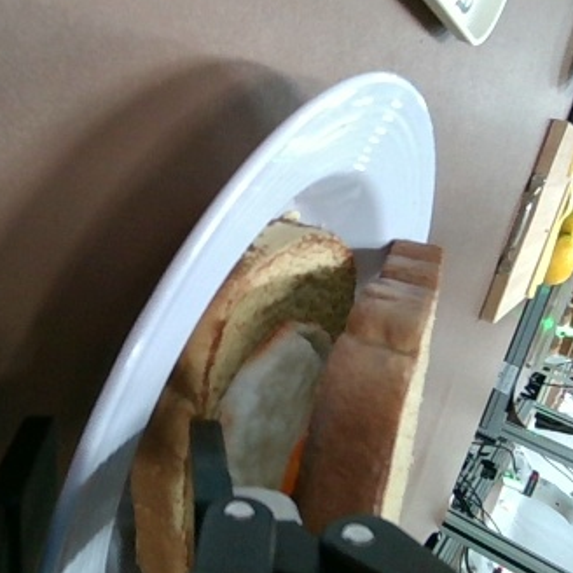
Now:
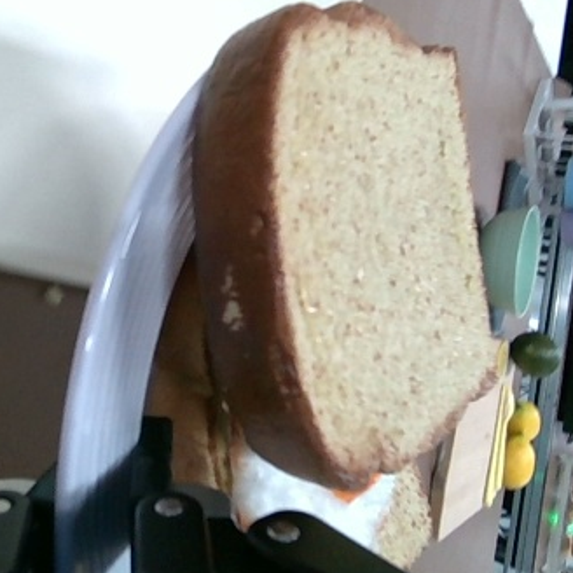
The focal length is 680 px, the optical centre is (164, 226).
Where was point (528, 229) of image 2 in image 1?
out of view
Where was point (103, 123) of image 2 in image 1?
out of view
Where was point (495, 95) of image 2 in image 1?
out of view
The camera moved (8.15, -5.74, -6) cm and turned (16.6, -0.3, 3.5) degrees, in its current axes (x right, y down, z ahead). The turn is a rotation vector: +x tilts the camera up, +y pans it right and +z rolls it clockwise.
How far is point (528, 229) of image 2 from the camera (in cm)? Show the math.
In image 1: out of view, so can't triangulate
Depth ≈ 80.7 cm
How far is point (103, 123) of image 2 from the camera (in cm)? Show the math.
In image 1: out of view, so can't triangulate
Depth ≈ 27.8 cm
